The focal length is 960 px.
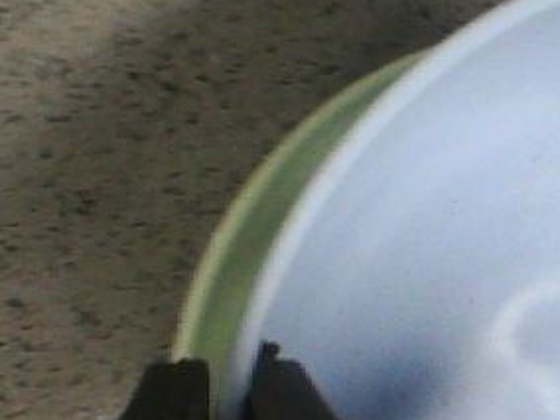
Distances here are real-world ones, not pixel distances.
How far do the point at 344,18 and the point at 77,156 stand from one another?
0.07 m

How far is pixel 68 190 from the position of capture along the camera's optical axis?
0.21 meters

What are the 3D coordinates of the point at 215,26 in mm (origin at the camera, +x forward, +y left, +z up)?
(216, 14, 41)

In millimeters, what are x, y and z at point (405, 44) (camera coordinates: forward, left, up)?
(226, -29, 38)

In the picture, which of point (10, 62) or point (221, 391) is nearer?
point (221, 391)

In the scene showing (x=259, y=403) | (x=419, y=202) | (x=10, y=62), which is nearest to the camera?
(x=259, y=403)

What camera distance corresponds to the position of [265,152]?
219 mm

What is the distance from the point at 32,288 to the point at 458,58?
0.379ft

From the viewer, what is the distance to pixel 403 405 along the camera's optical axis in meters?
0.16

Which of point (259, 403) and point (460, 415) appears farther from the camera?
point (460, 415)

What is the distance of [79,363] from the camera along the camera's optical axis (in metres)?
0.21

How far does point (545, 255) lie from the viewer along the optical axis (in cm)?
16.5

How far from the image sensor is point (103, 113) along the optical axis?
0.21 m

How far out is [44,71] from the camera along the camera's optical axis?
20.6 centimetres

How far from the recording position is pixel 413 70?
0.406 feet

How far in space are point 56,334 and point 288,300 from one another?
0.271 feet

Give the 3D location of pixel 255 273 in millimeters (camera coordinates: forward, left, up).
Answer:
(169, 4, -11)

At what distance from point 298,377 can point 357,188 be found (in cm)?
3.5

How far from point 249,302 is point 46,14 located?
4.35 inches

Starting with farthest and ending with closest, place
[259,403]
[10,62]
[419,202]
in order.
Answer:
[10,62] → [419,202] → [259,403]

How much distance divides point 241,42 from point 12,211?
63mm

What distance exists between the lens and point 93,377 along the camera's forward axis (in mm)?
208

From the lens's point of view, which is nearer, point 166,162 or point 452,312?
point 452,312
